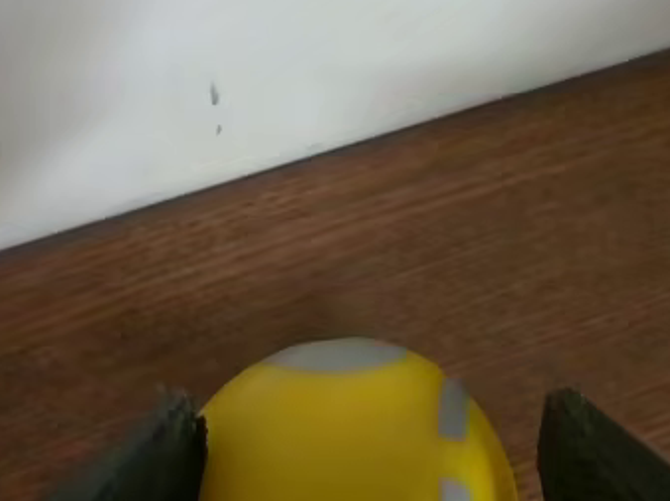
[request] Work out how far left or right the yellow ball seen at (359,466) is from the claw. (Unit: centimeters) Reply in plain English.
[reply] For the fingers to line up with the yellow ball seen at (359,466), the hand should shift 0.1 cm left.
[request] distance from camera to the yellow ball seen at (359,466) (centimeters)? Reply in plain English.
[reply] The depth of the yellow ball seen at (359,466) is 7.4 cm.
